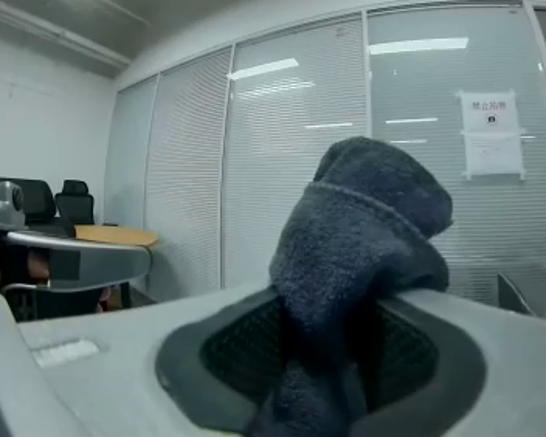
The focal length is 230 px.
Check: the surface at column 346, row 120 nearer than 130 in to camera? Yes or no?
yes
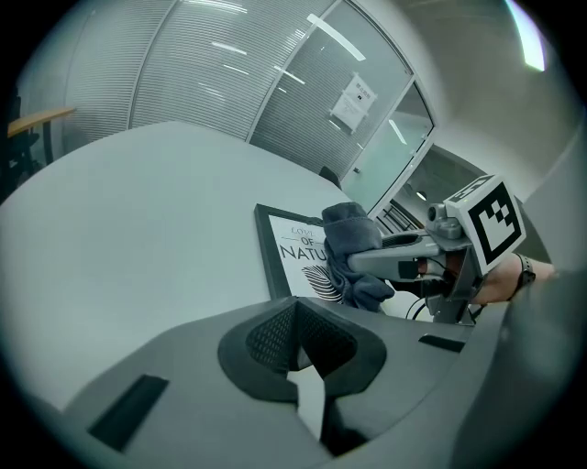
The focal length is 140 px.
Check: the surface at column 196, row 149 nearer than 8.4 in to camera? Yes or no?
no
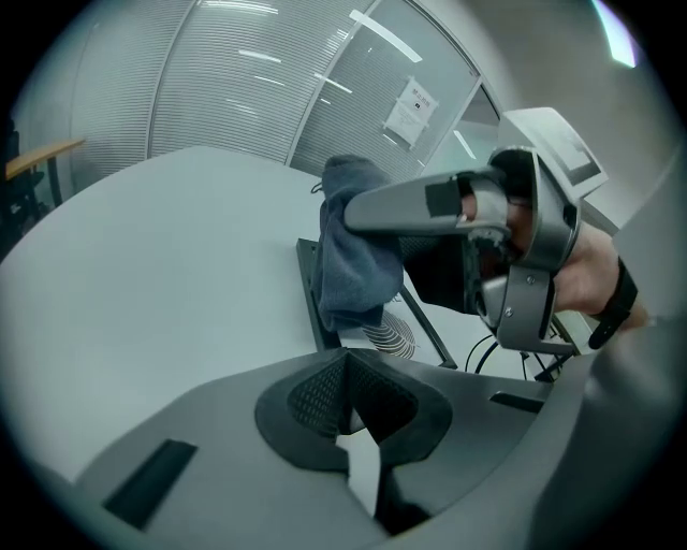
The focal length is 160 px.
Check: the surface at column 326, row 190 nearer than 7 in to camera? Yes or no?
yes
